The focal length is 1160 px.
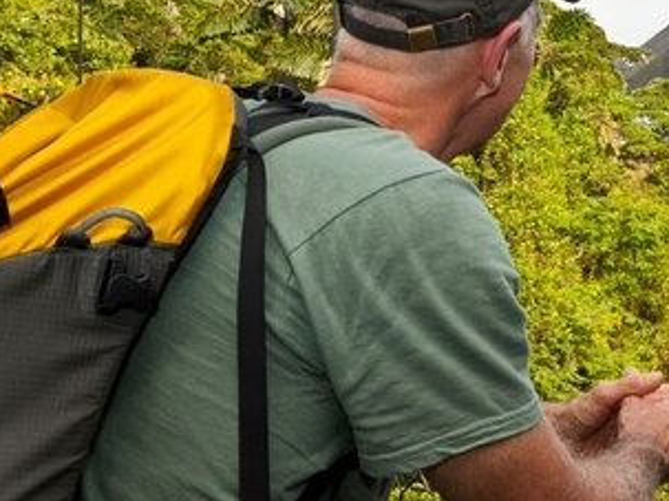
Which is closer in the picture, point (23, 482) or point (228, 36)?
point (23, 482)

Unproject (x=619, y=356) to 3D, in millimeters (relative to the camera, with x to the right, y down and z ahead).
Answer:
(3318, 1235, 13561)

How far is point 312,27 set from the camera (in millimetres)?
15328

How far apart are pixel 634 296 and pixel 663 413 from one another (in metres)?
16.3

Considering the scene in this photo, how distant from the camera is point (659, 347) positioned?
622 inches

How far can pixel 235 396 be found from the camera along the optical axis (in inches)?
31.2

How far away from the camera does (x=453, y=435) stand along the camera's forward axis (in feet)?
2.47

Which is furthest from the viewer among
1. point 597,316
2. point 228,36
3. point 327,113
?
point 228,36

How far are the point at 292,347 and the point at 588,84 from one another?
19559mm

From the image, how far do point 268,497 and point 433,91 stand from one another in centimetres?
35

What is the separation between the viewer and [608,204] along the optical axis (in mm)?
17467

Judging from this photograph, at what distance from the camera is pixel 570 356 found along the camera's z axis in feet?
41.6

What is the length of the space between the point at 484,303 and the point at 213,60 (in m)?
17.6

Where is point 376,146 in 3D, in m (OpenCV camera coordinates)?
(0.03, -0.07, 0.79)

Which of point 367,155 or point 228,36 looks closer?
point 367,155

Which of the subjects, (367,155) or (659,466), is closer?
(367,155)

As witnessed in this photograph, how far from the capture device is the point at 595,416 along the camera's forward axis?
41.5 inches

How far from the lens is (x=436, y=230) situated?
2.44 feet

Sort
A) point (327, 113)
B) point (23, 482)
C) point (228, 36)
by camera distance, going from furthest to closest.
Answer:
point (228, 36) → point (327, 113) → point (23, 482)

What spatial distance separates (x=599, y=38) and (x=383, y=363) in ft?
66.6

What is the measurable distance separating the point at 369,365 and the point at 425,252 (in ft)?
0.27

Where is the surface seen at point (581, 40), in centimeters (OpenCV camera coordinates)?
(415, -352, 1954)

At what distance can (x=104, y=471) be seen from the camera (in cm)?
81
